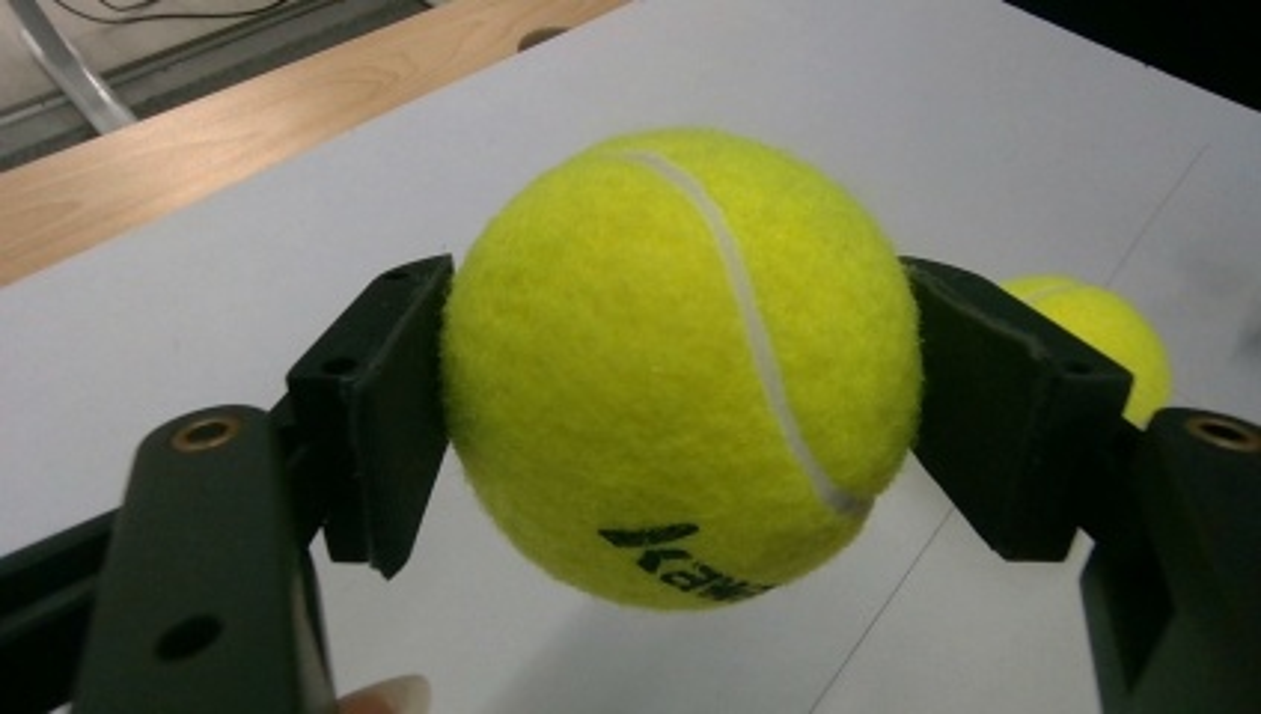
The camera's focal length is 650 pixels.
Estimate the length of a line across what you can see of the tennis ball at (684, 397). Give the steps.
Actual size ≈ 5.2 cm
Edge pixels: (659, 133), (704, 604)
Apparent size = √((704 - 659)² + (604 - 133)²) = 473 px
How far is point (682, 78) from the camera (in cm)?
35.2
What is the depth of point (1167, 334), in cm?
27.3
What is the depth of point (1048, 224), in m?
0.308
